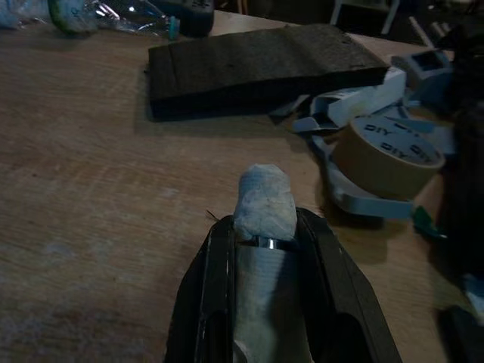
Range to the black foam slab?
~292 millimeters
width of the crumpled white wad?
~19 millimeters
